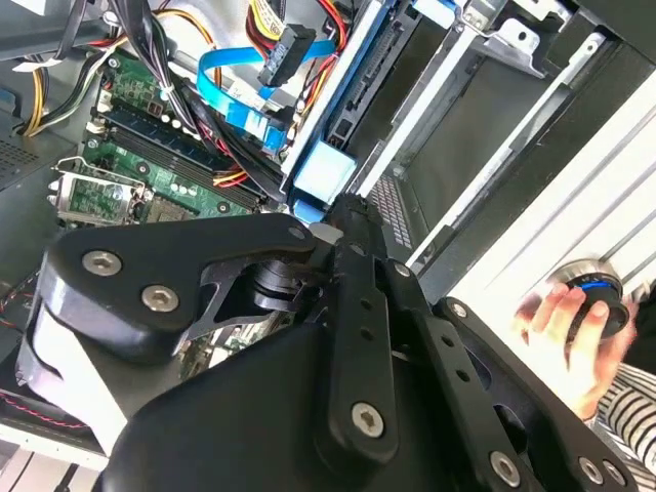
Operator: how about the point at [610, 165], is it farther than 64cm from the camera
(Y/N)
Robot: N
Operator: Range to the point at [117, 188]? I need it in centimeters.
Robot: 35.1
Operator: Is the point at [638, 192] more distant from the camera than 30cm? (Y/N)
Robot: Y
Operator: Please determine whether the point at [98, 284] is closer to the camera than the point at [244, 50]. (Y/N)
Robot: Y
Operator: How far apart, point to point, are the point at [98, 284] and the point at [117, 188]? I need it in centimeters.
Robot: 32.4
Operator: distance camera the point at [621, 420]
I need it in centimeters.
Robot: 62.9
Operator: So how far away from us is the point at [278, 437] in this picture? I need it in centimeters.
Robot: 6.1
Operator: What is the true 3D distance from the point at [621, 420] to the point at [278, 437]? I need it in centimeters.
Robot: 77.7
